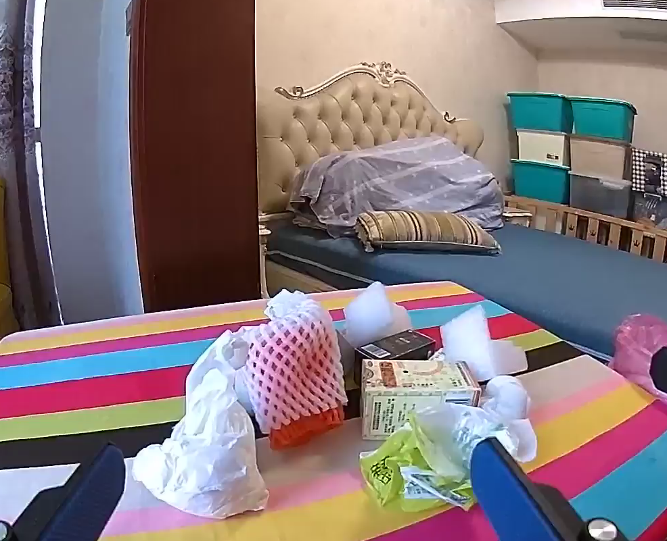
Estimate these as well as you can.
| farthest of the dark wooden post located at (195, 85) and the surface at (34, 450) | the dark wooden post located at (195, 85) |
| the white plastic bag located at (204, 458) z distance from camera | 22 centimeters |
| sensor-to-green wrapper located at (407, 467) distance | 24 centimeters |
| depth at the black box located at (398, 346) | 42 centimeters |
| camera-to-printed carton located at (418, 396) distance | 32 centimeters |
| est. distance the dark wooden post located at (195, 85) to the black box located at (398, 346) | 70 centimeters |
